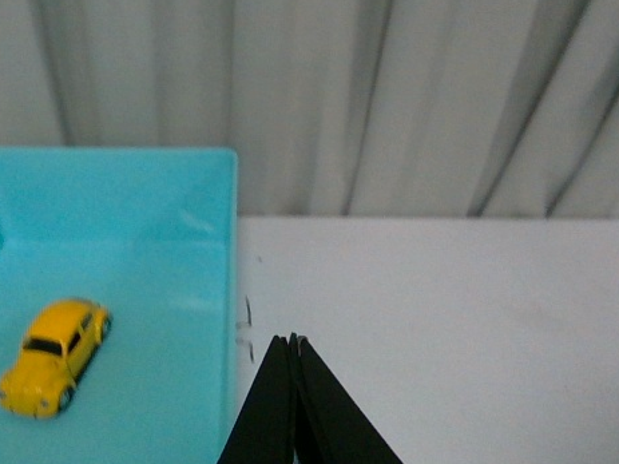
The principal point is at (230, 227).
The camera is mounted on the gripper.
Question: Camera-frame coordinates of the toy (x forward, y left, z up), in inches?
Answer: 14.8, 4.6, -3.0

